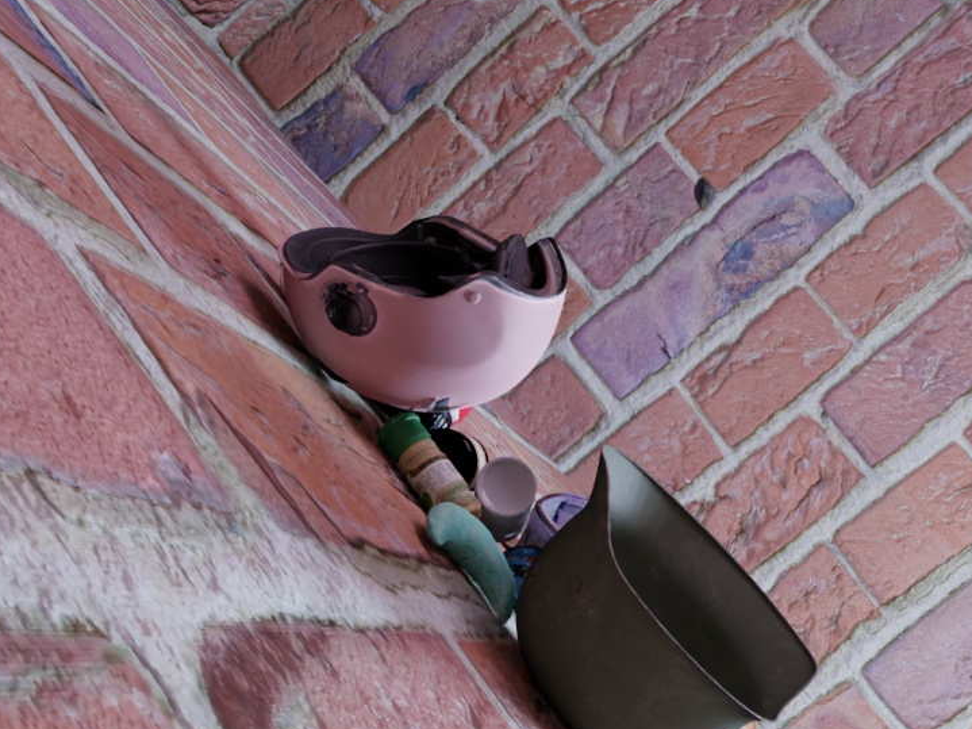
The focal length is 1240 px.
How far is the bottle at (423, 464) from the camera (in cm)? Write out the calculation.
Opposite edges: (398, 413), (476, 516)
Real span ≈ 10.9 cm
Span in the image = √((476 − 398)² + (516 − 413)²) = 129 px
Distance from the camera = focal length × real span / span in the image = 1240 × 10.9 / 129 = 104.8 cm
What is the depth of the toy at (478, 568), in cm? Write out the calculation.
Opposite edges: (431, 507), (514, 605)
Real span ≈ 10.0 cm
Span in the image = √((514 − 431)² + (605 − 507)²) = 128 px
Distance from the camera = focal length × real span / span in the image = 1240 × 10.0 / 128 = 96.9 cm
